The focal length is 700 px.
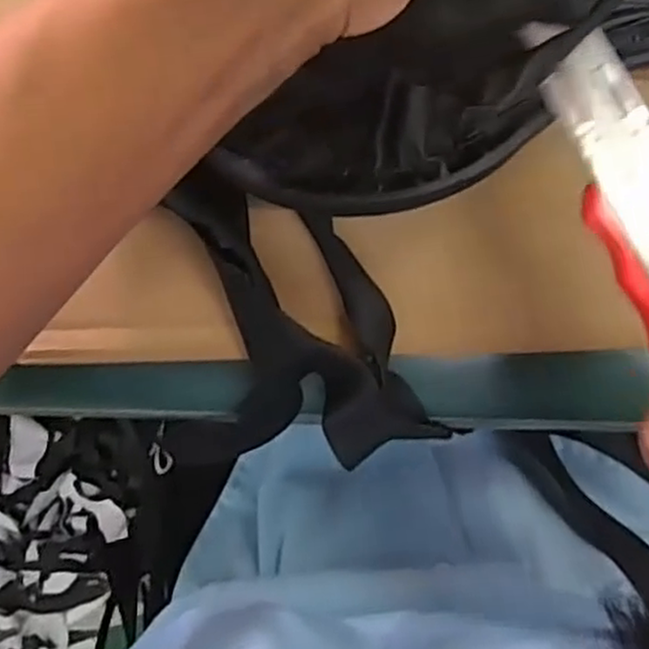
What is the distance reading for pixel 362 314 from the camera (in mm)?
242

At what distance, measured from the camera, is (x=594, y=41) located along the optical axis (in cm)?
17.9

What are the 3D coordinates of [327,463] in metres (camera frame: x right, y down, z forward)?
(0.000, 0.067, 0.411)

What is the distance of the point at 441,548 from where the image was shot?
14.71 inches

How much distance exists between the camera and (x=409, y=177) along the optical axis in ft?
0.58

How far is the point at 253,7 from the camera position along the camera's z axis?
130 millimetres

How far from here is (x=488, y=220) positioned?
0.814 ft

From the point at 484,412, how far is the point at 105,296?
149 millimetres

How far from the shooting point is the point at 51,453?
1.05 metres

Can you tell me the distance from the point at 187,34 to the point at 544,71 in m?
0.10

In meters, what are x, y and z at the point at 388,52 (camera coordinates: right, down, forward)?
(0.017, -0.071, 0.170)

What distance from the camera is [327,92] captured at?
178 millimetres

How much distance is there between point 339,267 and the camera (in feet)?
0.79

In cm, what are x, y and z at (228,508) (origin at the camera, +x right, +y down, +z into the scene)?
(-5.6, 9.4, 42.7)
